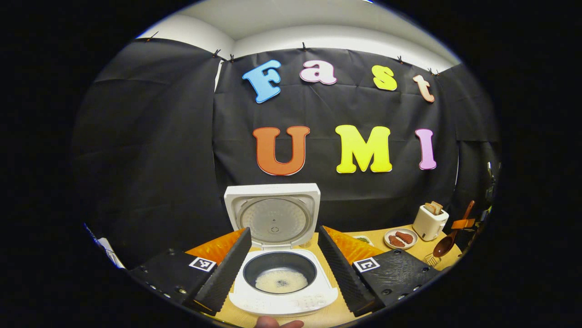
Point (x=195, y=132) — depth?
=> 64.4 cm
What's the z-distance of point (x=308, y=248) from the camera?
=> 54.3 cm
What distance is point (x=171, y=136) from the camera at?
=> 51.5 cm
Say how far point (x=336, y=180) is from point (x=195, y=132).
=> 81.3 cm
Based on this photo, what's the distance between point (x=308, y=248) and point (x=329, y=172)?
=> 43.9 cm
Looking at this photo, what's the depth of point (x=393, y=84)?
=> 60.7 cm
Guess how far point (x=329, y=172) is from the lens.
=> 73.7 cm
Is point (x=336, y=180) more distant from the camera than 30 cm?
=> yep
